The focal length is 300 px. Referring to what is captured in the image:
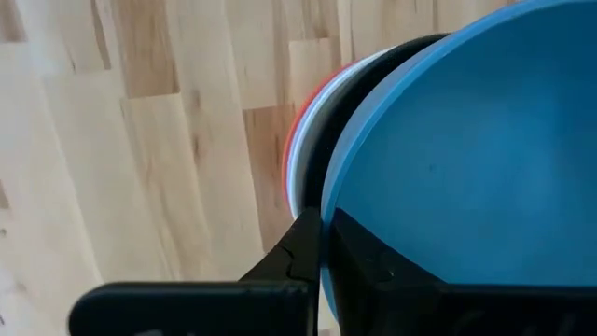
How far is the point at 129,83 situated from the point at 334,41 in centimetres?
16.5

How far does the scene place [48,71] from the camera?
211mm

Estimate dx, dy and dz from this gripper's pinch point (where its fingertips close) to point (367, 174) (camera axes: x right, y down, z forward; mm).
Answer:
(16, -18, 7)

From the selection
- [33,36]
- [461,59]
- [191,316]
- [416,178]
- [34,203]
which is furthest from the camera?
[34,203]

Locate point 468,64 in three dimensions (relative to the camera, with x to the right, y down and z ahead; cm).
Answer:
(5.9, -3.7, 10.6)

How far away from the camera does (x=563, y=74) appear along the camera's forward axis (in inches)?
4.46

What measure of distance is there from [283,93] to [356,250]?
20.0 centimetres

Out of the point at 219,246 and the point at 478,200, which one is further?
the point at 219,246

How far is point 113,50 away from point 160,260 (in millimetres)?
170

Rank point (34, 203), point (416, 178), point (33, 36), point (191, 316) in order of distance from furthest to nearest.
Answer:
point (34, 203) > point (33, 36) > point (416, 178) > point (191, 316)

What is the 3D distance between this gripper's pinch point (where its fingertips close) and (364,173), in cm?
2.4

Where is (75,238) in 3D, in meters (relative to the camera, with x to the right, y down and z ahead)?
(-0.179, 0.054, 0.237)

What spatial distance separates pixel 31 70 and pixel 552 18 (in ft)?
0.958

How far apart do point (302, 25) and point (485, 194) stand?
0.615ft

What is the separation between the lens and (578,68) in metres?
0.112

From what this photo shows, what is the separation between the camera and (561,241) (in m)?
0.140

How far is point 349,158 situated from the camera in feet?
0.298

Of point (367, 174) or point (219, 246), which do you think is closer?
point (367, 174)

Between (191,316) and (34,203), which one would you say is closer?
(191,316)

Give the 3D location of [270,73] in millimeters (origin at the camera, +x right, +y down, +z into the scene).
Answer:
(-24, -79, 247)

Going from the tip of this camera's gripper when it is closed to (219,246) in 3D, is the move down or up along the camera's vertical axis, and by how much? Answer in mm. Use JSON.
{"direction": "down", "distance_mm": 48}

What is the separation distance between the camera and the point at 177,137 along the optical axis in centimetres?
24.0

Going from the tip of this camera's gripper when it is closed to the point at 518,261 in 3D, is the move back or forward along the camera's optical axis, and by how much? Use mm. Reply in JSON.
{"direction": "forward", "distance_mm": 32}

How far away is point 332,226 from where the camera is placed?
89mm

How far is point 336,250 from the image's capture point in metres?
0.083

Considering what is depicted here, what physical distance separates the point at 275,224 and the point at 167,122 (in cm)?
12.5

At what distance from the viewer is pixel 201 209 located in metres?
0.256
